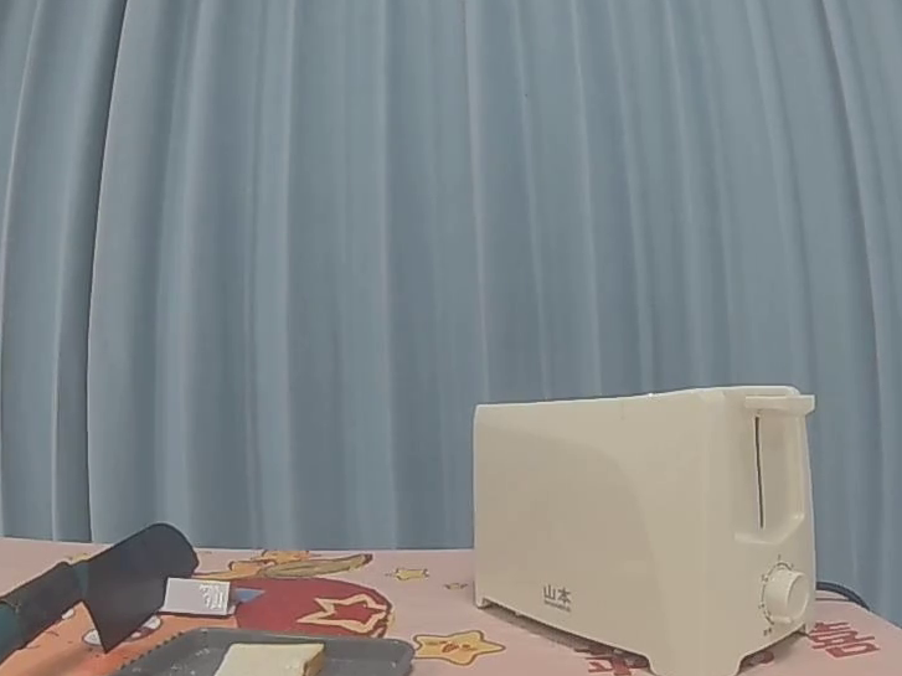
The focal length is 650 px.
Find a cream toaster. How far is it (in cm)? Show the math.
Position in the image: (654, 527)
Opposite edges: (642, 395), (645, 657)
Apparent size = √((645 - 642)² + (657 - 395)²) = 262 px
Physical size ≈ 14.9 cm
Distance = focal length · physical size / apparent size = 650 · 14.9 / 262 = 37.0 cm
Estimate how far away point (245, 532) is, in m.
1.260
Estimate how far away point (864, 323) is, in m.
1.179
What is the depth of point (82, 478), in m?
1.243
